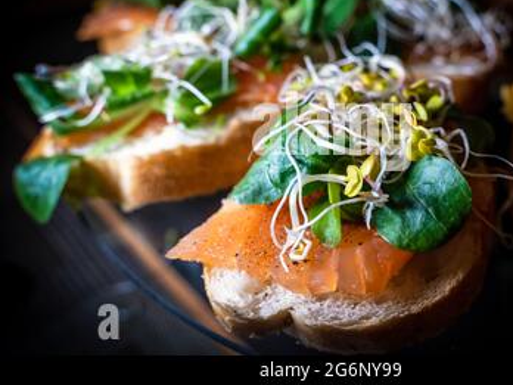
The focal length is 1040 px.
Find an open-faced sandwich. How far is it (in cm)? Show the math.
Pixel: (354, 211)
Edges: (242, 332), (451, 93)
Span in the image = √((451 − 242)² + (332 − 93)²) = 317 px
Real span ≈ 8.0 cm
Depth = focal length × real span / span in the image = 1040 × 8.0 / 317 = 26.2 cm
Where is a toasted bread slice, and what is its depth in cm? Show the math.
Pixel: (360, 313)
Edges: (224, 325), (484, 272)
Span in the image = √((484 − 224)² + (325 − 272)²) = 265 px
Real span ≈ 6.8 cm
Depth = focal length × real span / span in the image = 1040 × 6.8 / 265 = 26.7 cm
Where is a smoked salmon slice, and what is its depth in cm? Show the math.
Pixel: (308, 275)
Edges: (185, 236), (400, 269)
Span in the image = √((400 − 185)² + (269 − 236)²) = 218 px
Real span ≈ 5.4 cm
Depth = focal length × real span / span in the image = 1040 × 5.4 / 218 = 25.8 cm
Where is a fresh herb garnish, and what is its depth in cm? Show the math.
Pixel: (42, 183)
Edges: (27, 211), (59, 155)
Span in the image = √((59 − 27)² + (211 − 155)²) = 64 px
Real span ≈ 1.9 cm
Depth = focal length × real span / span in the image = 1040 × 1.9 / 64 = 30.9 cm
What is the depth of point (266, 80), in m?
0.315
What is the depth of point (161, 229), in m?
0.318
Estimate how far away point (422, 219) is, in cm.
25.0
